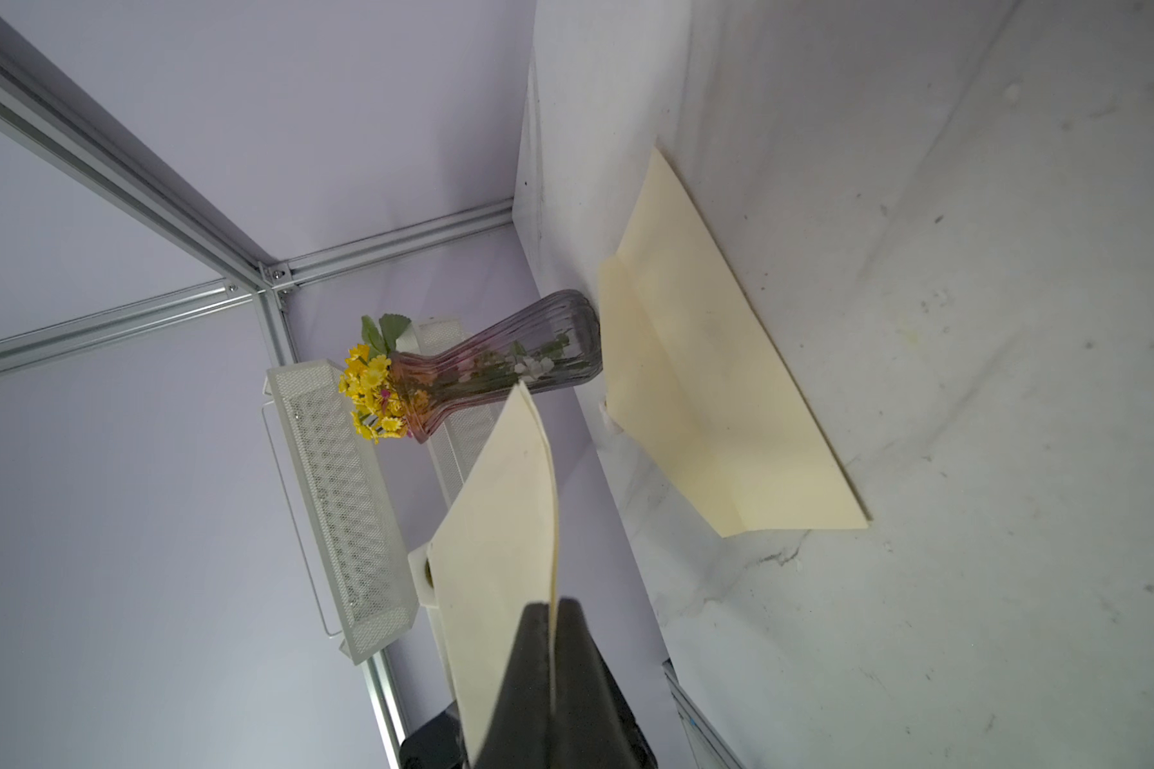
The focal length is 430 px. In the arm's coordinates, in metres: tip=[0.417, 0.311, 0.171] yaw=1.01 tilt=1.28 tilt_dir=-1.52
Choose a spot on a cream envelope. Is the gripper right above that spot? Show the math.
Cream envelope: pixel (707, 375)
Going straight down, the gripper lands at: (1067, 400)
Offset right in the picture ≈ -0.100 m
Offset up in the picture ≈ -0.144 m (as if seen from straight overhead; perspective puts the point's pixel above the landing spot)
Picture right, in the arm's axes = (cos(yaw), sin(yaw)) = (cos(1.01), sin(1.01)) = (0.532, 0.847)
Picture up, in the arm's axes = (-sin(yaw), cos(yaw)) = (-0.847, 0.532)
Move = offset right × picture right + offset up × picture up = -0.100 × (0.532, 0.847) + (-0.144) × (-0.847, 0.532) = (0.069, -0.161) m
Goal = tip + move = (0.417, 0.311) + (0.069, -0.161) = (0.486, 0.150) m
Distance to move = √(0.069² + (-0.161)²) = 0.175 m
Lined up (within 0.02 m)? 0.175 ≥ 0.02, so no
